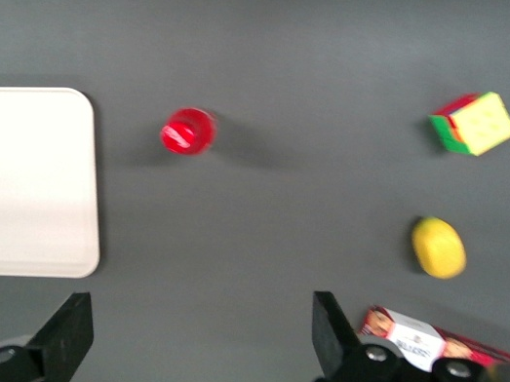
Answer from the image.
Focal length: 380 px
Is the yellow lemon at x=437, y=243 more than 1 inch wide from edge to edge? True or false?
true
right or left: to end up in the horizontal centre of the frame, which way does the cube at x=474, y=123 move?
left
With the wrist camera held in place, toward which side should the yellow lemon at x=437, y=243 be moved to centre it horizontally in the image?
left
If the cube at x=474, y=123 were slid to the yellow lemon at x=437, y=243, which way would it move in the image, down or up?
down
